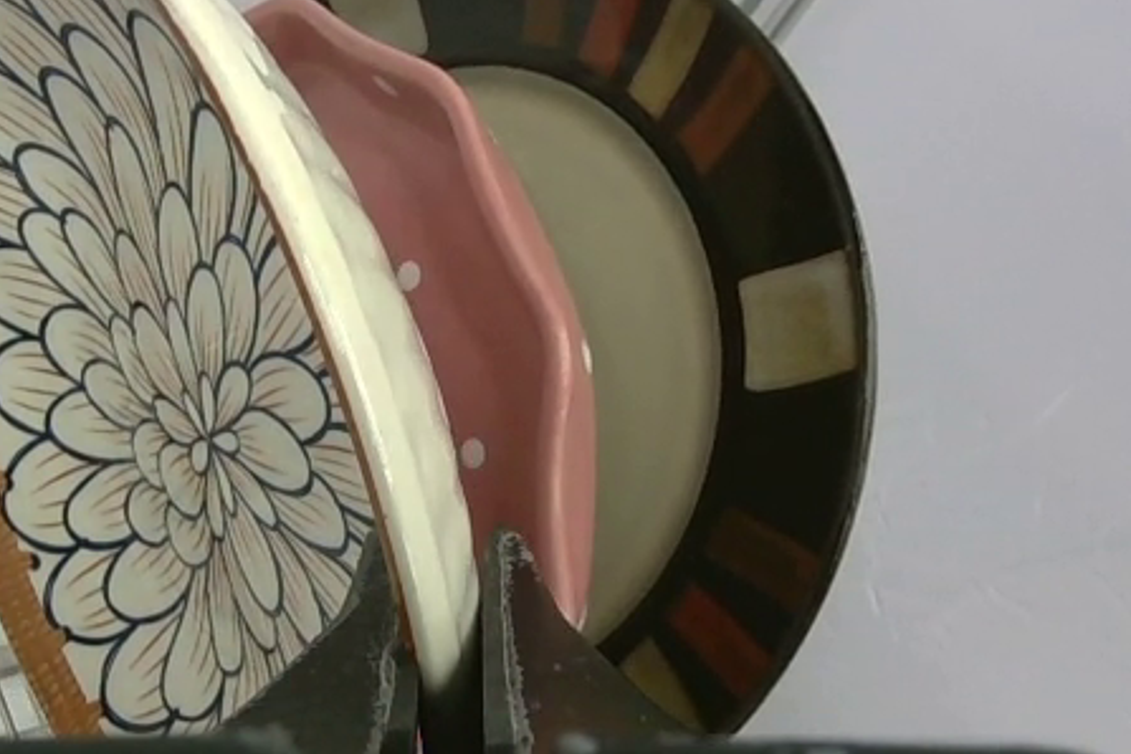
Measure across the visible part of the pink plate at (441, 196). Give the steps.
Actual size ≈ 11.2 cm
Edge pixels: (355, 31), (590, 569)
Size in pixels = √((590 − 355)² + (569 − 31)²) = 587 px
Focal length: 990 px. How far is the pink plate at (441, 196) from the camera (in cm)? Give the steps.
Depth = focal length × actual size / size in pixels = 990 × 11.2 / 587 = 18.9 cm
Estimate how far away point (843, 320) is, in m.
0.185
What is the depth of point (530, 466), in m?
0.167
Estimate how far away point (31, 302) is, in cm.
22.4
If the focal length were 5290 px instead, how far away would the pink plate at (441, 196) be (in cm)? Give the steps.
Depth = focal length × actual size / size in pixels = 5290 × 11.2 / 587 = 100.9 cm
